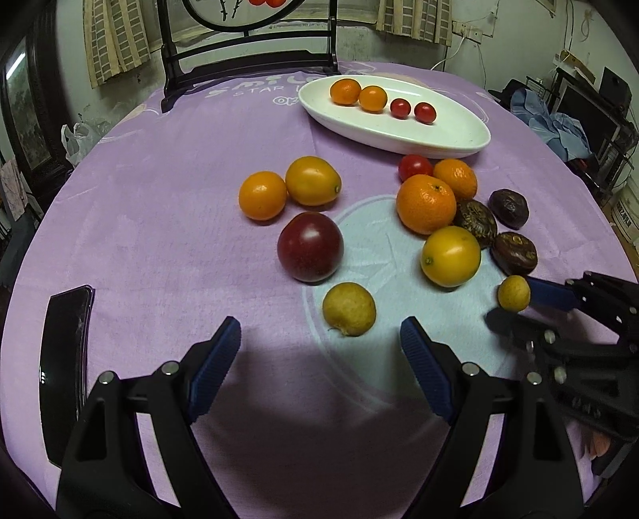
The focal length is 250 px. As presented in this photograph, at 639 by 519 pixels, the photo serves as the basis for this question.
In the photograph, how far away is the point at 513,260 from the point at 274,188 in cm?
18.0

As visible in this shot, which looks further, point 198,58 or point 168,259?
point 198,58

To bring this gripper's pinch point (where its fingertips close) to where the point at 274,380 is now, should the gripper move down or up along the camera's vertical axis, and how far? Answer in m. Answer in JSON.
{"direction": "down", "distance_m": 0.031}

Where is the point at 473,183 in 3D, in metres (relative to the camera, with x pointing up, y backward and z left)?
(0.060, -0.174, -0.132)

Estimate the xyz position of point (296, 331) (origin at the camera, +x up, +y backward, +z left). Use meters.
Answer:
(-0.043, -0.129, 0.013)

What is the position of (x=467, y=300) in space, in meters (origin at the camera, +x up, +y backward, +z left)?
(-0.031, -0.139, -0.098)

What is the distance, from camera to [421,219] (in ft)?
0.506

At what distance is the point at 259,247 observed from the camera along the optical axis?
16.2 cm

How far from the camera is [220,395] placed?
106 mm

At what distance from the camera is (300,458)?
88mm

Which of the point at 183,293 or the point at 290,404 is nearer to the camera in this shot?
the point at 290,404

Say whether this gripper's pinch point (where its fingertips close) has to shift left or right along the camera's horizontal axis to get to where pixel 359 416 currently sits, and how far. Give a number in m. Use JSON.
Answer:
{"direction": "right", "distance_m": 0.020}

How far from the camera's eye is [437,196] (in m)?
0.149

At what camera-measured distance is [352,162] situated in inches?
8.60

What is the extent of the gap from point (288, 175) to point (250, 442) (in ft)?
0.557

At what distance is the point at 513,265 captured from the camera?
0.137 meters

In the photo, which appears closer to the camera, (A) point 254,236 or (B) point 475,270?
(B) point 475,270

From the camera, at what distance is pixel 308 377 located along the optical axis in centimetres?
11.5

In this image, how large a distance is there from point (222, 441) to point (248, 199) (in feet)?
0.489

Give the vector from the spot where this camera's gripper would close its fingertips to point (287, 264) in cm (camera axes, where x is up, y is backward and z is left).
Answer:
(2.8, -0.4, 1.7)

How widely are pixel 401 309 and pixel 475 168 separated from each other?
211mm

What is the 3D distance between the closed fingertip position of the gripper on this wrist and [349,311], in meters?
0.021

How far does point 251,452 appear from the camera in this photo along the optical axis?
0.089 meters

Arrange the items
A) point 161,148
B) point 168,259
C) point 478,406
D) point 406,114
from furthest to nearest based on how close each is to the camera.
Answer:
point 406,114
point 161,148
point 168,259
point 478,406

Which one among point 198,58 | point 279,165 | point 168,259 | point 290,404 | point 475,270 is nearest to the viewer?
point 290,404

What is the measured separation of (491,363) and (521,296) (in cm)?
4.7
